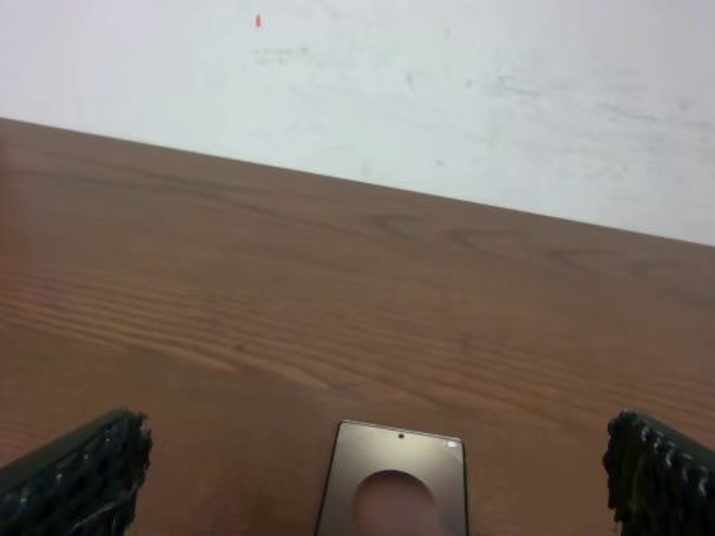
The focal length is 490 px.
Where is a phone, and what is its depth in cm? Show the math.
Location: (396, 493)
Opposite edges: (328, 478), (465, 478)
Span in the image = 465 - 328 = 137 px
Real span ≈ 7.6 cm
Depth = focal length * real span / span in the image = 490 * 7.6 / 137 = 27.2 cm
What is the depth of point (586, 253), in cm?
54.8
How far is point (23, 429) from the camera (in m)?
0.265
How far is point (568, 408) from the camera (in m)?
0.340
